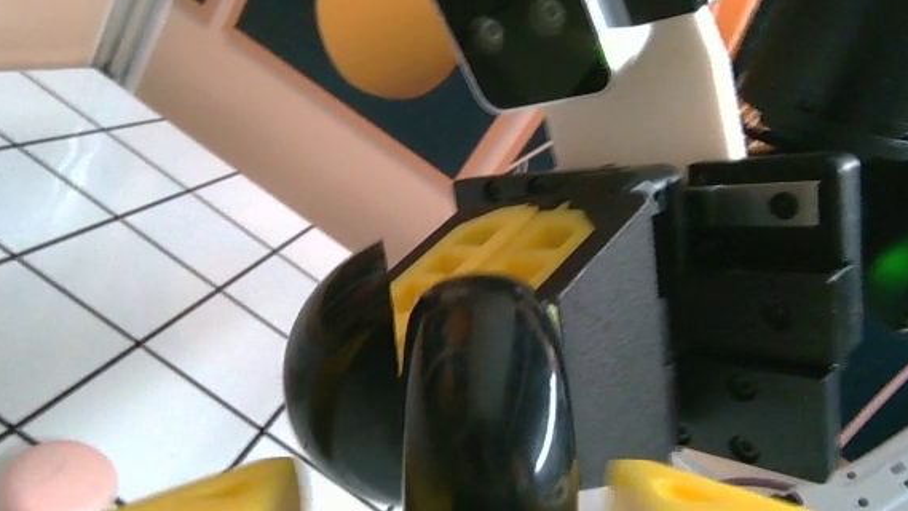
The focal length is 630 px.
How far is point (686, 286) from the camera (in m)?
0.14
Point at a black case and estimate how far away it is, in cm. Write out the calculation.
Location: (485, 433)
Endpoints: (402, 457), (575, 457)
Size in the image = 575 - 402 = 173 px
True size: about 1.9 cm
Depth = focal length * true size / size in the image = 630 * 1.9 / 173 = 6.9 cm
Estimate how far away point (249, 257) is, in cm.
56.8
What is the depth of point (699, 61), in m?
0.14
